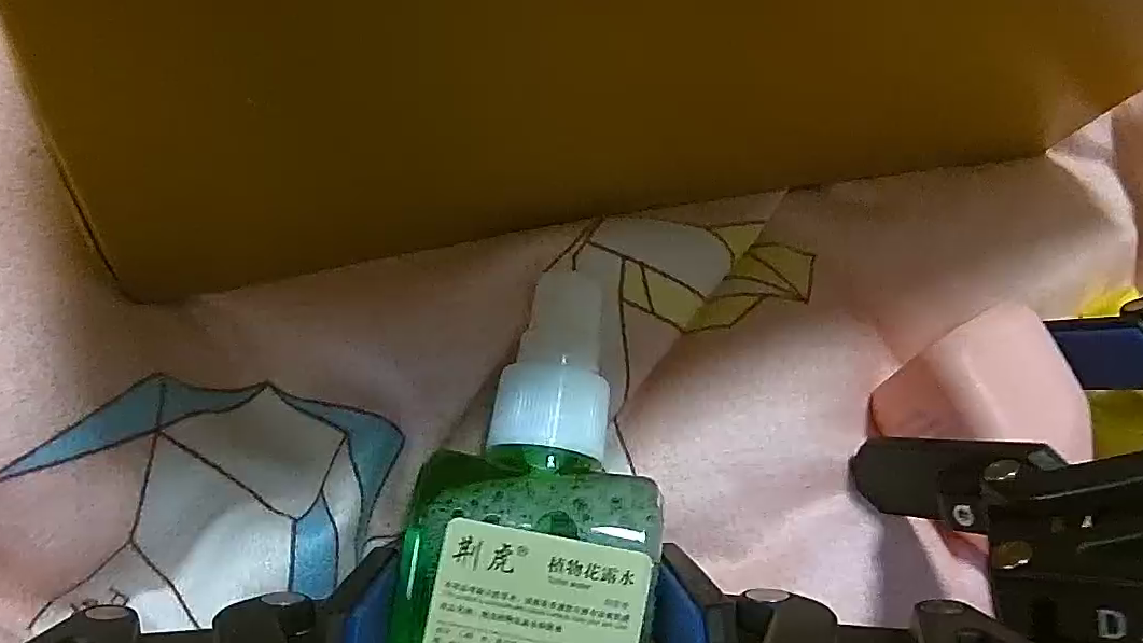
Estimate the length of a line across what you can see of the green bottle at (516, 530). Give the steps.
Physical size ~ 4.2 cm
Edges: (408, 517), (659, 549)
Size in pixels = sqrt((659 - 408)**2 + (549 - 517)**2) = 253 px
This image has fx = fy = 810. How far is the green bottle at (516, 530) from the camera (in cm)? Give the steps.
Distance from the camera = focal length * physical size / size in pixels = 810 * 4.2 / 253 = 13.4 cm
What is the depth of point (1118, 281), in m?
0.21
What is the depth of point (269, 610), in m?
0.10
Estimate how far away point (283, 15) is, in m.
0.08
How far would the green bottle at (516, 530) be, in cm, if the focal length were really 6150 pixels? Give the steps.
Distance from the camera = focal length * physical size / size in pixels = 6150 * 4.2 / 253 = 102.1 cm
